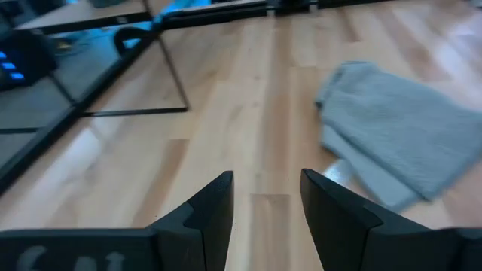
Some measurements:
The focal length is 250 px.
Project the fingertip-to-grey cloth seen at (x=402, y=134) vector onto the approach axis: how long is it?
Answer:
The along-axis distance from the fingertips to the grey cloth seen at (x=402, y=134) works out to 153 mm.
Relative to my gripper, is the grey cloth seen at (x=402, y=134) on the left or the right?
Answer:
In this image, the grey cloth seen at (x=402, y=134) sits on the gripper's right.
